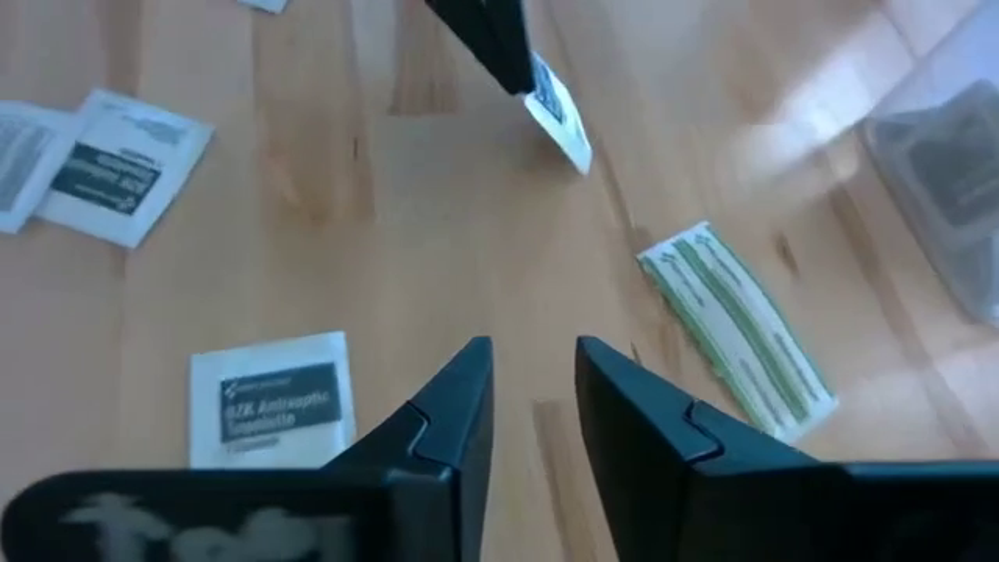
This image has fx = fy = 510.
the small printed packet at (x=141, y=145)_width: 42 mm.
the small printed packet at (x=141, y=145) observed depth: 190 mm.
